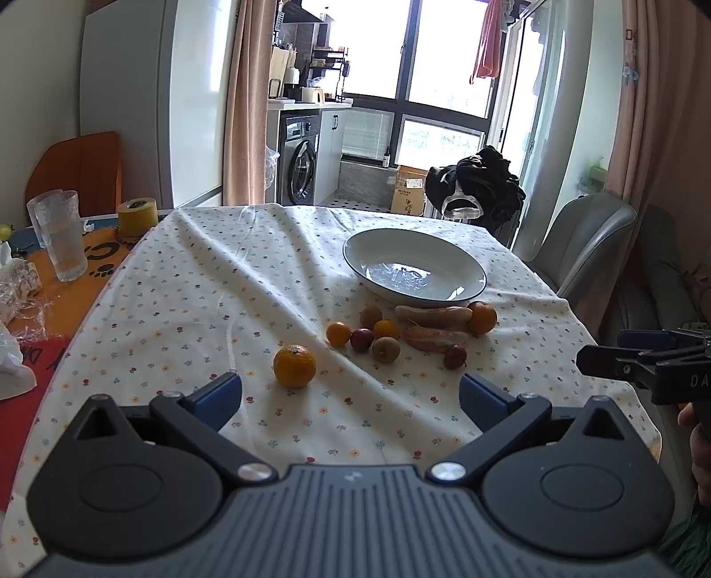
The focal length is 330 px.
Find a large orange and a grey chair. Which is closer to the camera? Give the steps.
Large orange: pixel (293, 365), depth ≈ 28.6 cm
Grey chair: pixel (577, 240), depth ≈ 109.9 cm
Depths: 28.6 < 109.9
Closer to the camera: large orange
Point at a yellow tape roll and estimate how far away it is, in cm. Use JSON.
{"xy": [136, 217], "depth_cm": 49.7}
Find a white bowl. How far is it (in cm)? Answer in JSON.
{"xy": [470, 262], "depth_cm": 49.2}
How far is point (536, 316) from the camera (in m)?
0.46
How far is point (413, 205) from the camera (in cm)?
264.1
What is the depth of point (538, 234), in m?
1.35
